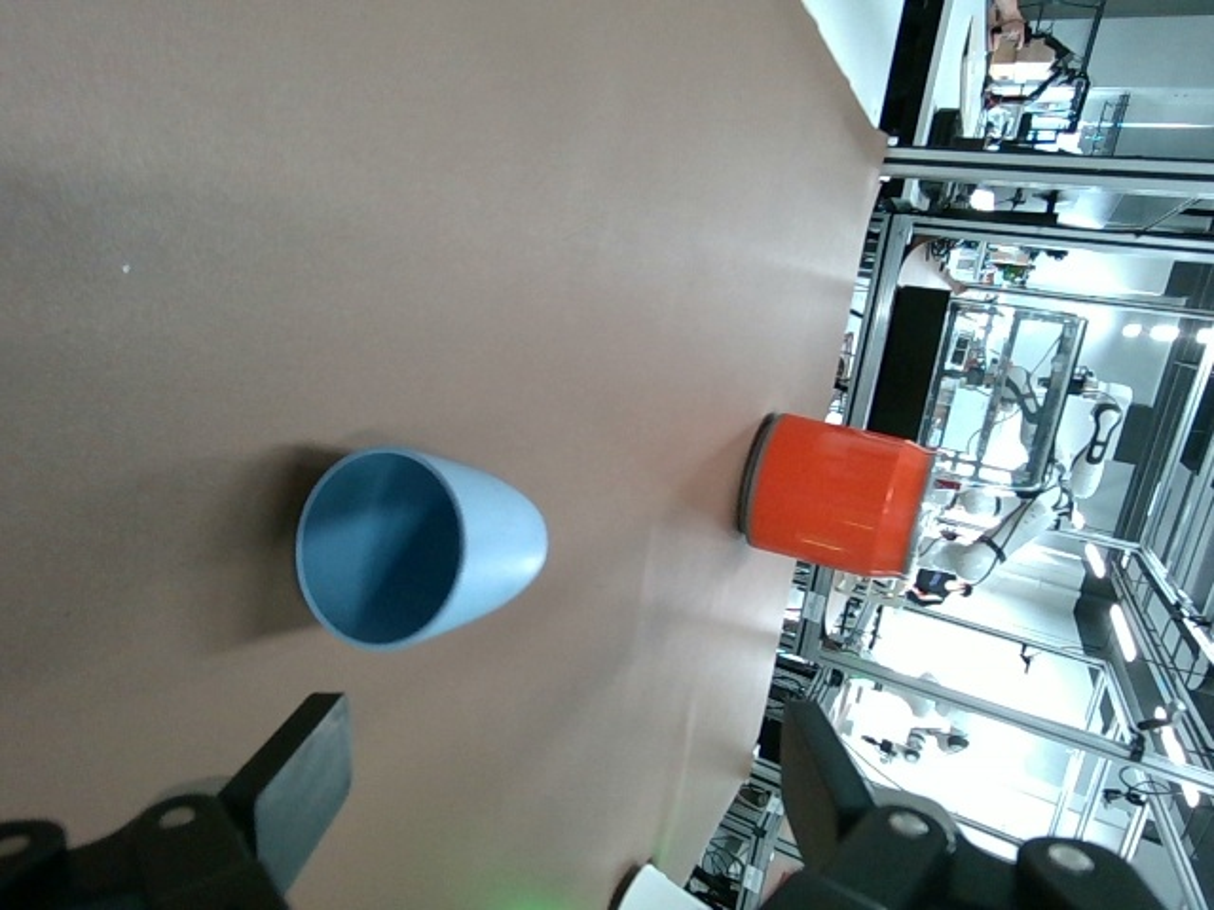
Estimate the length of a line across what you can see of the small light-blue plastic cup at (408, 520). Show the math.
Physical size ≈ 7.9 cm
Opposite edges: (380, 448), (451, 628)
Size in pixels = √((451 − 380)² + (628 − 448)²) = 193 px
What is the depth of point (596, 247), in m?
0.460
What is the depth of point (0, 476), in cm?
20.0
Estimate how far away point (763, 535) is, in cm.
90.9
